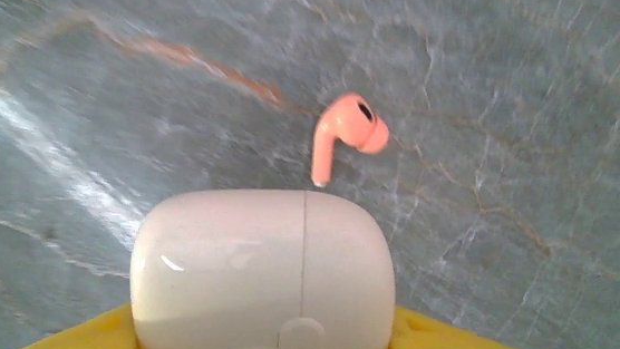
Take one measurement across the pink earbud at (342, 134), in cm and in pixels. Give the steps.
True span ≈ 2.5 cm
Opposite edges: (312, 153), (375, 114)
Span in pixels = √((375 - 312)² + (153 - 114)²) = 74 px
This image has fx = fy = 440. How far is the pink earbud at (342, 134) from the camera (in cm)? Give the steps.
Distance = focal length × true span / span in pixels = 440 × 2.5 / 74 = 14.9 cm
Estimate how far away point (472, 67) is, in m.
0.15
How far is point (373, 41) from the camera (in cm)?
14.6
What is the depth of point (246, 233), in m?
0.07
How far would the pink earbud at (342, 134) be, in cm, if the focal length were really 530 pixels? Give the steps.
Distance = focal length × true span / span in pixels = 530 × 2.5 / 74 = 17.9 cm
